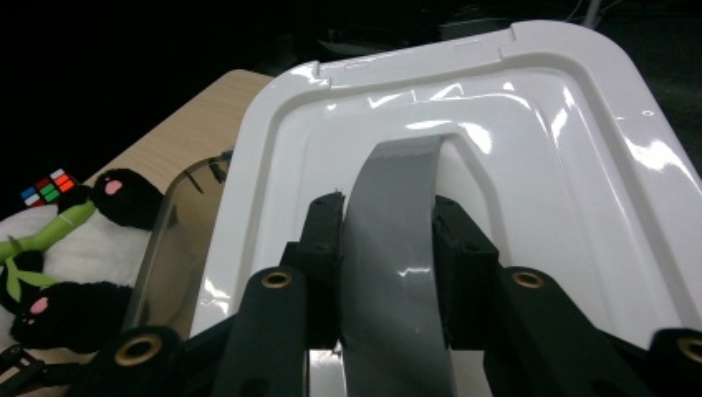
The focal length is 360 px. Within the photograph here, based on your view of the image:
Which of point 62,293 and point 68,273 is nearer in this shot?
point 62,293

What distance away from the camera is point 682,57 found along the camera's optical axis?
1433mm

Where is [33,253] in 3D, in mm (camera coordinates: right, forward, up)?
(-262, 296, -46)

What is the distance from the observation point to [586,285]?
128 mm

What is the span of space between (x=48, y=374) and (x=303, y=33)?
168.1 cm

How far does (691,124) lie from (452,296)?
5.326ft

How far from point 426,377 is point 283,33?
73.78 inches

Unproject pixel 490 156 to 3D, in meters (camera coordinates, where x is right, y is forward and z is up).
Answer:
(0.071, 0.181, 0.021)

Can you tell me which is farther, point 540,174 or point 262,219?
point 262,219

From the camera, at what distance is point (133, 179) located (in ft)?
1.027

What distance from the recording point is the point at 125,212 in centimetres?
30.9

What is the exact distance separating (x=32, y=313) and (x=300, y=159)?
0.730ft

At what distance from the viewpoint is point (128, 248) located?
31.4cm

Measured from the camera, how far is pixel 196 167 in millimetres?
305

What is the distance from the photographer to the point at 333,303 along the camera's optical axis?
7.8 cm

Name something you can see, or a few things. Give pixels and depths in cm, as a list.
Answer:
- grey tape handle [389, 273]: 8.4 cm

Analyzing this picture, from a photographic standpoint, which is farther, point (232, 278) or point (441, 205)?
point (232, 278)

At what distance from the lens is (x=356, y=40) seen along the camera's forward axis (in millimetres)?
1874
